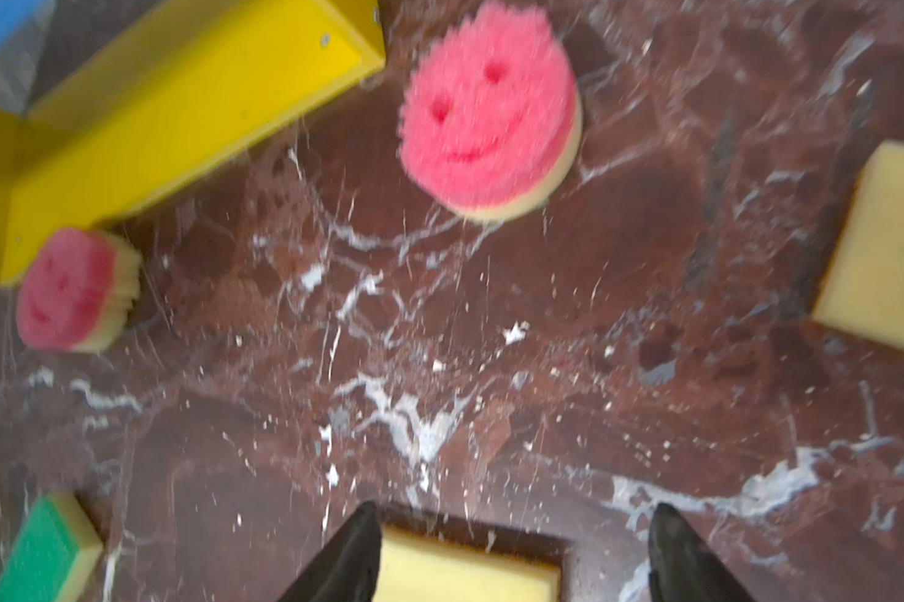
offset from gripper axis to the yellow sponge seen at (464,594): 0.019 m to the left, 0.122 m down
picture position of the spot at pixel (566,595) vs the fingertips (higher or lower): lower
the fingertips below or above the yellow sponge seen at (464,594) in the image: above
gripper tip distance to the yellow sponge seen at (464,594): 0.133 m
